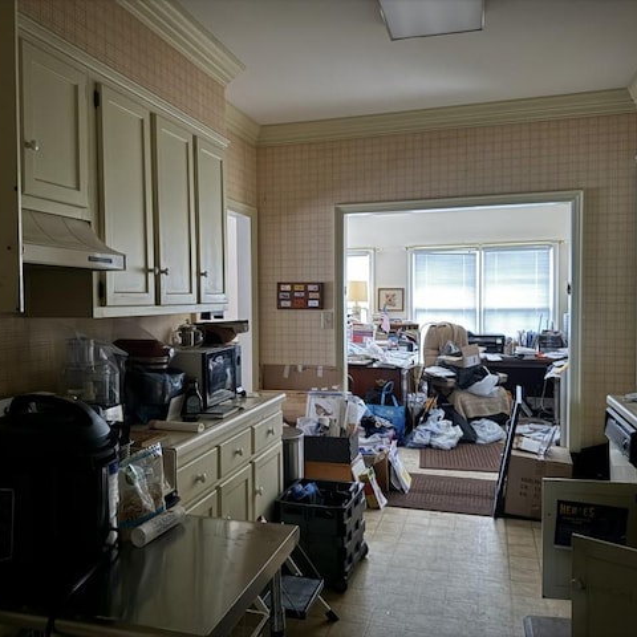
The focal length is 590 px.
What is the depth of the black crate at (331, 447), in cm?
372.3
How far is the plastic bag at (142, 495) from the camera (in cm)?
143.8
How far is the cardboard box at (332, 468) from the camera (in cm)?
372.3
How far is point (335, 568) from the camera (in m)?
2.902
